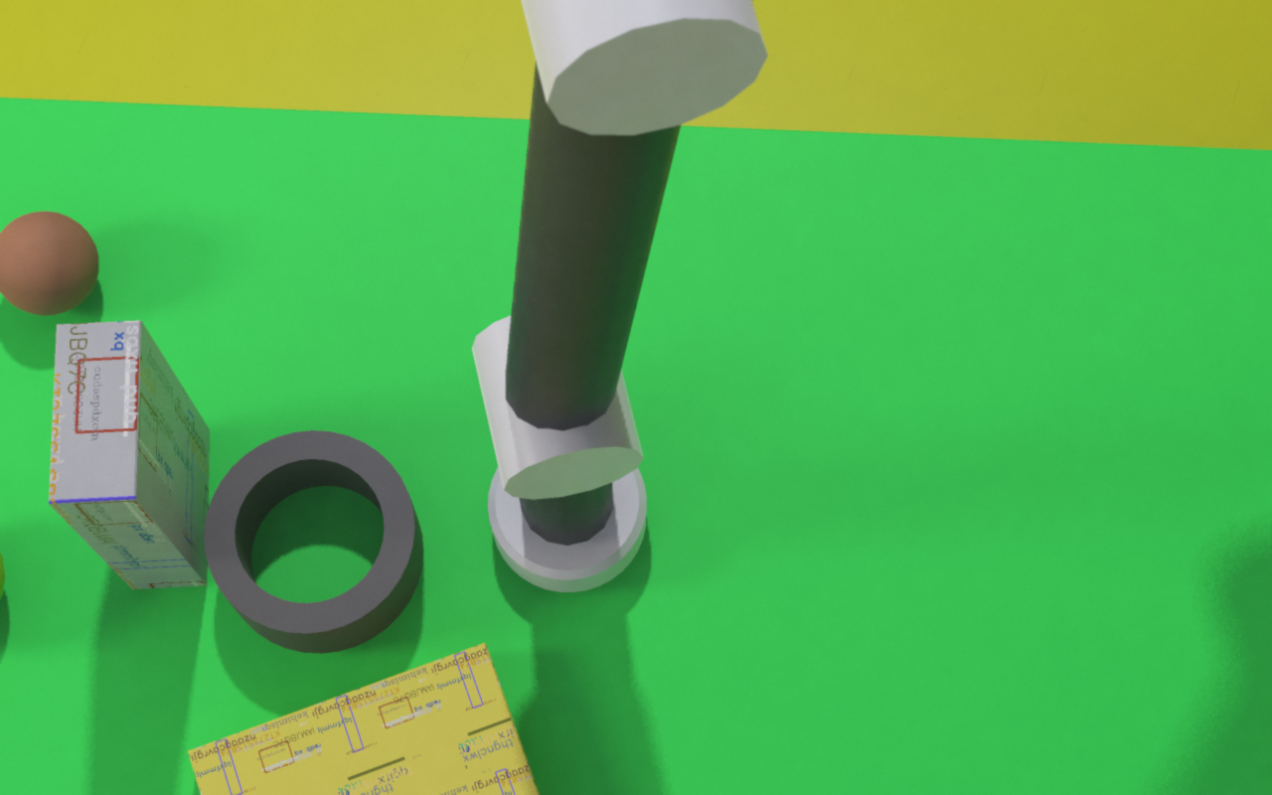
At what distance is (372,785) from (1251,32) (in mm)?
1227

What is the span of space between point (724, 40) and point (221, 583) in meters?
0.555

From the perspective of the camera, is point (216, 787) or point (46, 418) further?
point (46, 418)

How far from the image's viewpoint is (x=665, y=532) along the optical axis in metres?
1.070

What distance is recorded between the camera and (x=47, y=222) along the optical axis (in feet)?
3.516

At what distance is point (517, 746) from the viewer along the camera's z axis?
1.007m

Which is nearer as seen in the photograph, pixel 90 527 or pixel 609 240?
pixel 609 240

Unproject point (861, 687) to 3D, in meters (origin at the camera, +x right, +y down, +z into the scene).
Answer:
(0.117, 0.151, 1.043)

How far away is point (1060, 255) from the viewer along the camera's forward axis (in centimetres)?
112.4

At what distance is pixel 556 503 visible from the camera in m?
0.960

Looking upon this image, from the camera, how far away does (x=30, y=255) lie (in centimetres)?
106.1

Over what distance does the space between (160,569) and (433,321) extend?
0.204 metres

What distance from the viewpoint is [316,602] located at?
1.008 m

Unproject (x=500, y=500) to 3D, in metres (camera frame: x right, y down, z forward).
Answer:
(-0.070, 0.053, 1.039)

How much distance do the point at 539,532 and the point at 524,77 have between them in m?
0.891

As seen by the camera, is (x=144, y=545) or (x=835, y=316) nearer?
(x=144, y=545)

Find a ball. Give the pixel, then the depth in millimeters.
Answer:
(47, 263), 1063 millimeters

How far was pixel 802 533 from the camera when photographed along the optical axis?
1070 millimetres
